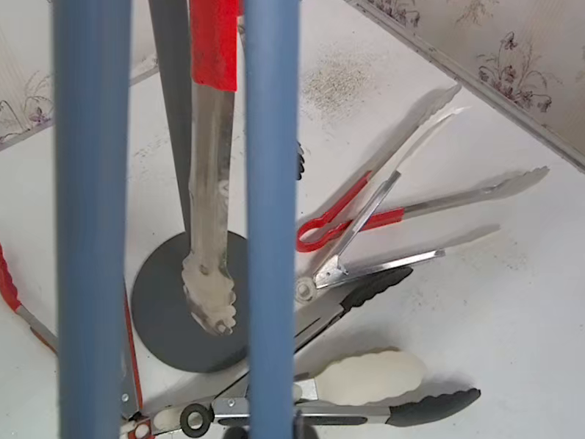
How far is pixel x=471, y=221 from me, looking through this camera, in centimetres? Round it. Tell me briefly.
It's 56 cm away.
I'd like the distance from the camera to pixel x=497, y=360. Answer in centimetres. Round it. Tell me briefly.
About 48 cm.
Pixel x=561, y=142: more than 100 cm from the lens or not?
No
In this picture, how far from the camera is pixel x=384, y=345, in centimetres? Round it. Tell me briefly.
Approximately 48 cm.
